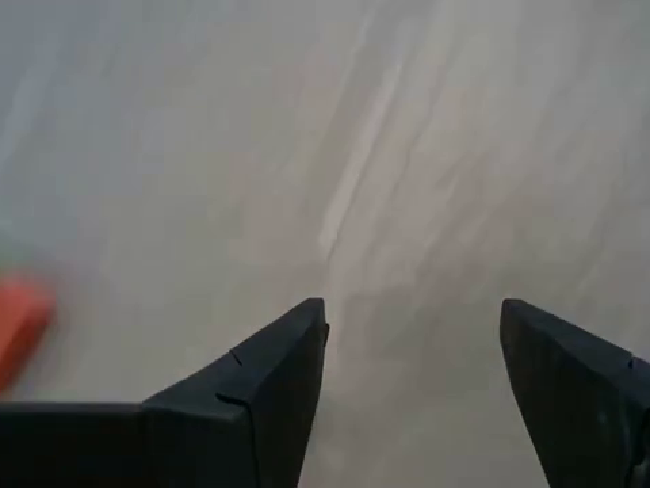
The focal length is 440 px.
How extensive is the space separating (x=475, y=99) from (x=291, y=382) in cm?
16.3

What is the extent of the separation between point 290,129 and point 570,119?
127 mm

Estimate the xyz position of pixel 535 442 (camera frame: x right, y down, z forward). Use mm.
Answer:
(43, 41, 85)

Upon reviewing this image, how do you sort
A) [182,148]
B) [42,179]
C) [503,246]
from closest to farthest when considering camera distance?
[503,246] → [182,148] → [42,179]

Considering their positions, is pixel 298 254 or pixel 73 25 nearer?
pixel 298 254

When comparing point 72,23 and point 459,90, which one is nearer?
point 459,90

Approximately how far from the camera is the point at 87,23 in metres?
0.251

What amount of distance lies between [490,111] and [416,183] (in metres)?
0.046

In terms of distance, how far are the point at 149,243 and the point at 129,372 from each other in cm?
6.5

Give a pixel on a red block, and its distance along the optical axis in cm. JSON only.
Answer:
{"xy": [0, 354], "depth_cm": 22.8}

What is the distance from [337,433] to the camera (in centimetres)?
19.6

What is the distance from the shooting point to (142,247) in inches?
9.05

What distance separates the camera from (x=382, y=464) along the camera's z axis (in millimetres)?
190

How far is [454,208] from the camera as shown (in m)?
0.192

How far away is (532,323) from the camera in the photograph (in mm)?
86

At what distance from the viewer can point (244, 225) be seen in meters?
0.217

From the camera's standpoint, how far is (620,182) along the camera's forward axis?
0.573ft

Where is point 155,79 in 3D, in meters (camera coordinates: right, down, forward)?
(-0.088, -0.086, 0.237)
